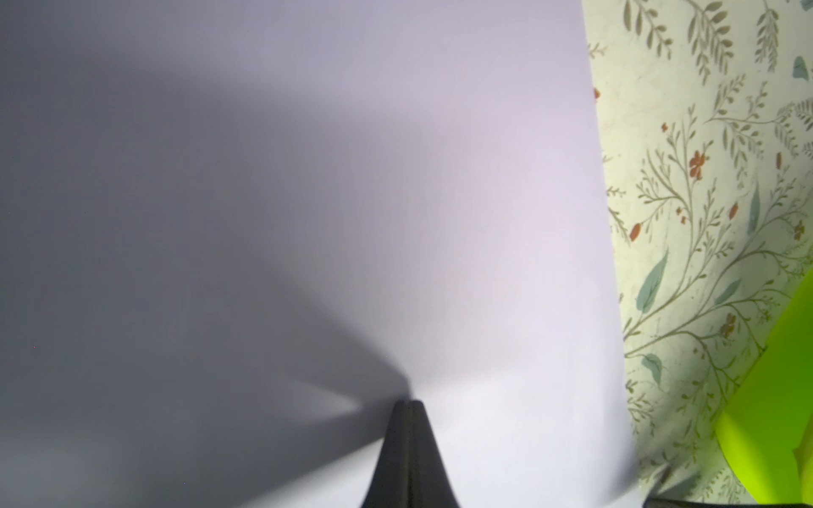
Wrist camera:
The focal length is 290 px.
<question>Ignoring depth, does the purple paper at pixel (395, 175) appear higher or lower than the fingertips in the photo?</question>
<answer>In the photo, the purple paper at pixel (395, 175) appears higher than the fingertips.</answer>
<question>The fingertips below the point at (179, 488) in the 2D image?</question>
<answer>No.</answer>
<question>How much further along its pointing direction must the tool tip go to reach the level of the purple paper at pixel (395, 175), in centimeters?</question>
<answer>Around 2.3cm to go.</answer>
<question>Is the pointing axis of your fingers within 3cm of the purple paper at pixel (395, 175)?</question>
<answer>no</answer>
